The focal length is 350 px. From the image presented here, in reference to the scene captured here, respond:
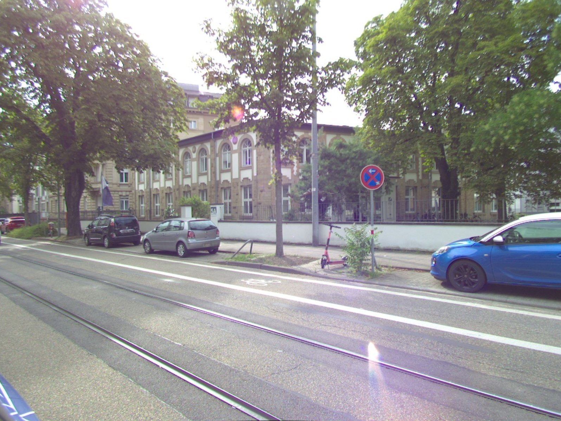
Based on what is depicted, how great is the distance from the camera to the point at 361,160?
1979cm

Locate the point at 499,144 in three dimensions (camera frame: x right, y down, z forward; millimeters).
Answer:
(9798, -2887, 15767)

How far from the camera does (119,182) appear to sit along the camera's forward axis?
46.6 m

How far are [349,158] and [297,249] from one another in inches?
345

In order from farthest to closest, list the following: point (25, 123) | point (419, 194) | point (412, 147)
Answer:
point (419, 194)
point (25, 123)
point (412, 147)

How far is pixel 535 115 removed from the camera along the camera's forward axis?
14.1 m

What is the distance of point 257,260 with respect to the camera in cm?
1096

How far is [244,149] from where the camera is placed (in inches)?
1062

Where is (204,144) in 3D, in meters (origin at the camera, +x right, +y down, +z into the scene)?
(-6.58, -5.57, 30.02)

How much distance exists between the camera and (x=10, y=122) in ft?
73.5

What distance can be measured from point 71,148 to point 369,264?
21638 millimetres

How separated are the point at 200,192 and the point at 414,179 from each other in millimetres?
18675

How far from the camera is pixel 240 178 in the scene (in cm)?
2707

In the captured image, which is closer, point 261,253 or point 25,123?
point 261,253

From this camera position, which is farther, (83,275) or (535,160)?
(535,160)

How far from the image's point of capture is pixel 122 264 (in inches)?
439

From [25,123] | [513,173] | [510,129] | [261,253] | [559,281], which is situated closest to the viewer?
[559,281]

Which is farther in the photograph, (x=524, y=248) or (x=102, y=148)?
(x=102, y=148)

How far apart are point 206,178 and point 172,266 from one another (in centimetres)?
2003

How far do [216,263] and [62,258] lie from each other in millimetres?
6490

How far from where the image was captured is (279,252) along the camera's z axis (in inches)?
520

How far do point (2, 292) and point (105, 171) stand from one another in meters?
43.3

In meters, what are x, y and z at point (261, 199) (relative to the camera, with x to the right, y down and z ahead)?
(-1.43, -0.77, 25.42)
